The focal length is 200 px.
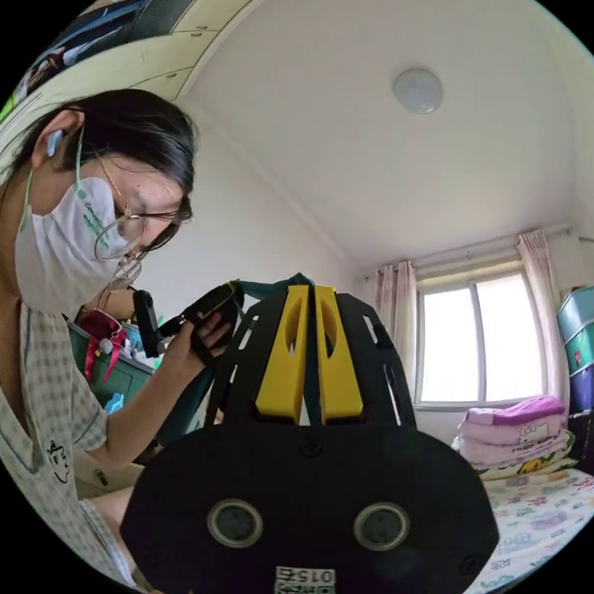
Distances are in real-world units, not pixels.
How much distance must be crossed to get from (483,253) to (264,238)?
249.7cm

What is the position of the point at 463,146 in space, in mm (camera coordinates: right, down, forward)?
(1302, -1186, 982)

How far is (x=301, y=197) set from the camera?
6.541 ft

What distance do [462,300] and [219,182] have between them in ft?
9.41

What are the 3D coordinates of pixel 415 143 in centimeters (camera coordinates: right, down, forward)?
(91.7, -120.5, 115.0)

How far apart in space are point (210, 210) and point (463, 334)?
280.8 cm

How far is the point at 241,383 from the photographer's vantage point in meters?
0.07

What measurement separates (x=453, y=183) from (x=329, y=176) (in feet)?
3.83

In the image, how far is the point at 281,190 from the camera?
1.97 meters

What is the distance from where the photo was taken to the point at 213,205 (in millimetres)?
1558

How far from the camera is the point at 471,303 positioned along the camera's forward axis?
179.8 cm

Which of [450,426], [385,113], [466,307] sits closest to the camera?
[385,113]

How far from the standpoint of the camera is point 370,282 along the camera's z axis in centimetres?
271.4

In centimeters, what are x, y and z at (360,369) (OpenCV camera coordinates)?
(2.3, 2.7, 7.0)

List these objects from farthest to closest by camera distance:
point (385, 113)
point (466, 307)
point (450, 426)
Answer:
1. point (466, 307)
2. point (450, 426)
3. point (385, 113)

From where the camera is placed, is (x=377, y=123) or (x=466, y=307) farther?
(x=466, y=307)

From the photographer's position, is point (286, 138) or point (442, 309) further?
point (442, 309)

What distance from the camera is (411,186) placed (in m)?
1.50

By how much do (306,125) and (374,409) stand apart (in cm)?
191.2

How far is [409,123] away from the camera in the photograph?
40.43 inches

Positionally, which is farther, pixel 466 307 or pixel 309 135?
pixel 466 307

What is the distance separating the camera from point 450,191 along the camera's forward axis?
1380mm

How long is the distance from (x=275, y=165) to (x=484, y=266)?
2534mm
